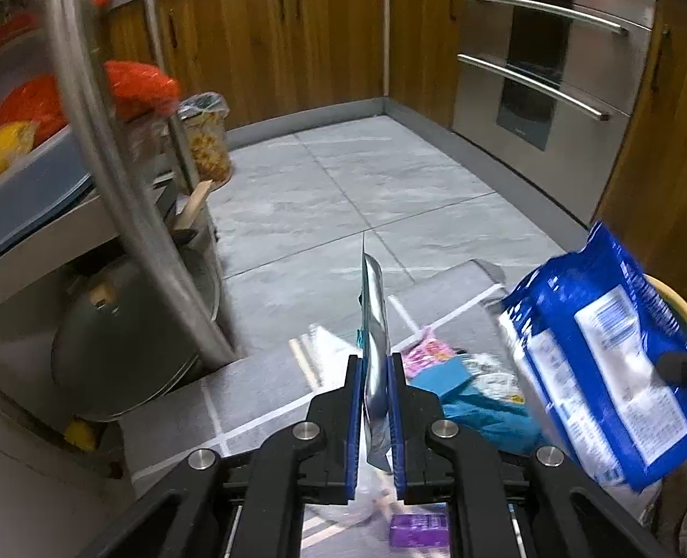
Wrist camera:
The point at column 125, row 240 to the point at column 610, row 184, how far? In m, please. Leave out the unit.
0.852
The point at column 237, row 359 to the point at column 227, row 347, how far? In m, please. Leave out the unit.
0.023
The point at column 280, row 57 to the point at column 227, row 254, how far? In m, please. Leave out the unit.
0.825
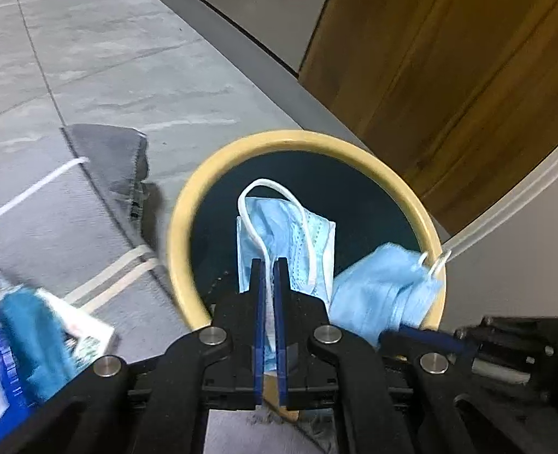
The point at column 289, row 324 to the point at column 113, row 289, how far? In m, please. Leave out the unit.
0.207
The point at column 323, row 365 to the point at column 409, row 86, how far? In m, please. Leave out the unit.
0.509
The point at column 22, row 419 to the point at column 423, row 51, how far? In m, please. Leave out the unit.
0.596
